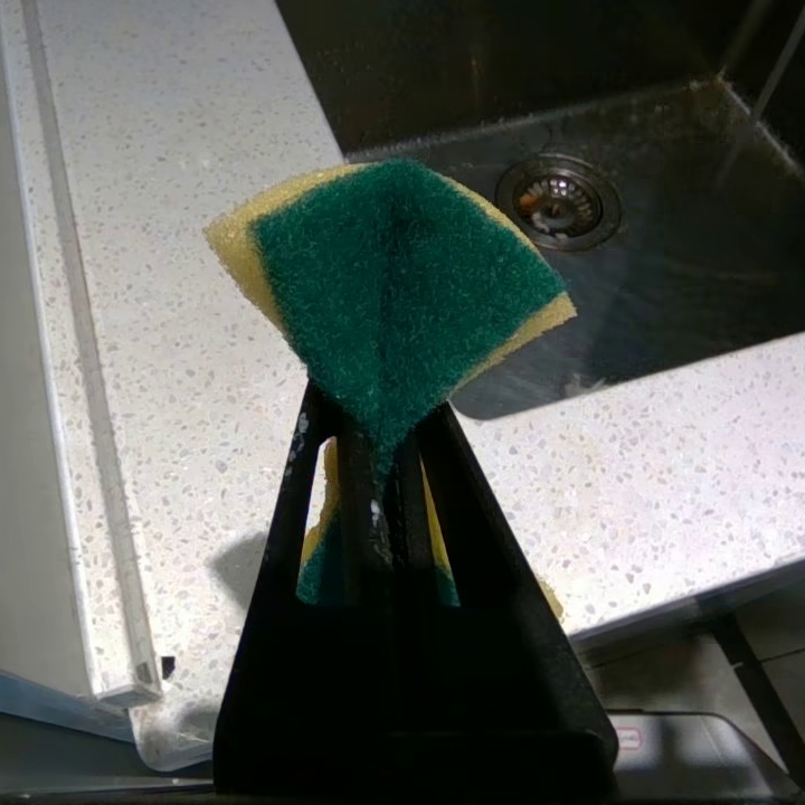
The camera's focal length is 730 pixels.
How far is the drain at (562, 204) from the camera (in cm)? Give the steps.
Real size ~ 11.4 cm
Edges: (521, 162), (600, 242)
Apparent size = sqrt((600 - 521)**2 + (242 - 162)**2) = 112 px
Distance = focal length * real size / apparent size = 730 * 11.4 / 112 = 74.3 cm
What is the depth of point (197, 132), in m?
0.427
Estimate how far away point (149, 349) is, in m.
0.355
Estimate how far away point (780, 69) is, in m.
0.708
